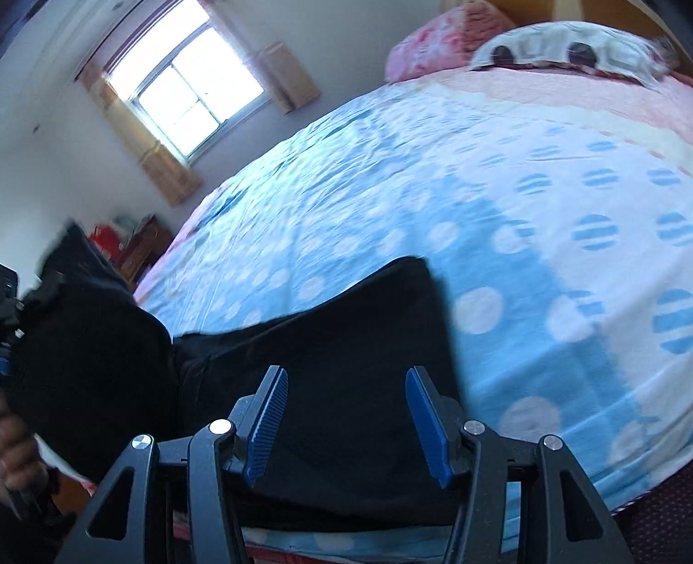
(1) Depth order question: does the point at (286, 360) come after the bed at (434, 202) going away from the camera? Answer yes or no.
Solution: No
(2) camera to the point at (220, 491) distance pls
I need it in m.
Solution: Depth: 0.047 metres.
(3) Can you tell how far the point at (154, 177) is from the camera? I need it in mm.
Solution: Somewhere near 1955 millimetres.
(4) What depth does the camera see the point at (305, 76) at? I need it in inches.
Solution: Close to 67.3 inches.
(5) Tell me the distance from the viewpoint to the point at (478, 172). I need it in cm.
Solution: The point at (478, 172) sits about 23.2 centimetres away.
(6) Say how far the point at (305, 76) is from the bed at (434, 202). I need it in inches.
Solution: About 83.8 inches apart.
